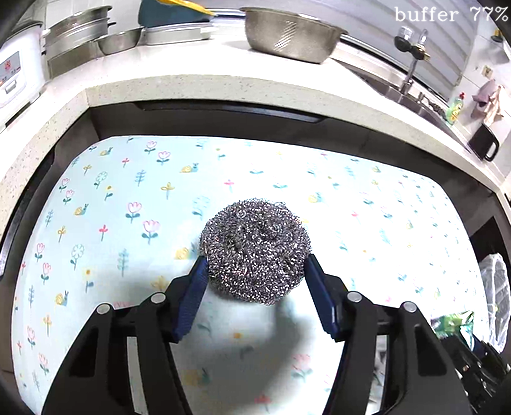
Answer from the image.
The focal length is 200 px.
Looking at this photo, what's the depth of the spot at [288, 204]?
The depth is 19.4 cm.

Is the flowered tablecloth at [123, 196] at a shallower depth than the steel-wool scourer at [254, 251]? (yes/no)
no

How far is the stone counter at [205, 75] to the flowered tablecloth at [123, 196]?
Roughly 18.4 cm in a straight line.

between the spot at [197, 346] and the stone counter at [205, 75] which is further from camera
The stone counter at [205, 75] is further away.

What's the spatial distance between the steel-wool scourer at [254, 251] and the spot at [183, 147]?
They're about 17.9 cm apart.

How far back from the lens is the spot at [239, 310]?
It's roughly 13.0 cm from the lens.

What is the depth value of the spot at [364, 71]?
The camera is 61.4 cm from the spot at [364, 71].

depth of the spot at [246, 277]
Roughly 10.2 cm.

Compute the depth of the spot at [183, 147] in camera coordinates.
Its depth is about 22.9 cm.

